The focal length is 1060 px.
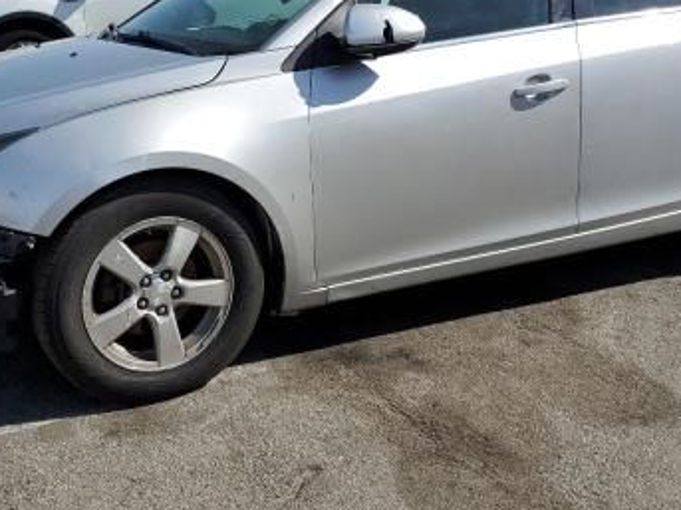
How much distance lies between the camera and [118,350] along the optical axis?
3.52m

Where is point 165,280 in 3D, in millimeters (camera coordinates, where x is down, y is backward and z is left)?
(84, -3497, 577)

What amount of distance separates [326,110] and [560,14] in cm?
116

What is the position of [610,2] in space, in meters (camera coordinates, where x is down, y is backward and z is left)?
(-1.03, -4.29, -1.11)

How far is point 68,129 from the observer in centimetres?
335

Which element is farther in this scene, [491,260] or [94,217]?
[491,260]

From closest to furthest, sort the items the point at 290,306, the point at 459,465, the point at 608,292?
1. the point at 459,465
2. the point at 290,306
3. the point at 608,292

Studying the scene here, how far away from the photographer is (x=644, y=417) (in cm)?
352

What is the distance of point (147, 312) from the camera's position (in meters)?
3.50

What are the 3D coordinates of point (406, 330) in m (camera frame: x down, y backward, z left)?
(0.30, -4.27, -0.26)

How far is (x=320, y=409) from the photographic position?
3.59 m

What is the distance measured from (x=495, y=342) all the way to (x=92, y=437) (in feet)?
5.21

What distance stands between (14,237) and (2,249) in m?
0.05

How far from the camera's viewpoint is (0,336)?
336 centimetres

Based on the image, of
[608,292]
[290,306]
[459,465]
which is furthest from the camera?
[608,292]

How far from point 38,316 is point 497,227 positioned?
5.70 ft

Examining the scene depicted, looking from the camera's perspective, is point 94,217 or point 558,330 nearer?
point 94,217

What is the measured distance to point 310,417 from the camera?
11.6 ft

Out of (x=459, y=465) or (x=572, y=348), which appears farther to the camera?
(x=572, y=348)

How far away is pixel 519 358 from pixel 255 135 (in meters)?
1.31

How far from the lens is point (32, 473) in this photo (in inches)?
125

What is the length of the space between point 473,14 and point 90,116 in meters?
1.55

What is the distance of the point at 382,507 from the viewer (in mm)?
2989
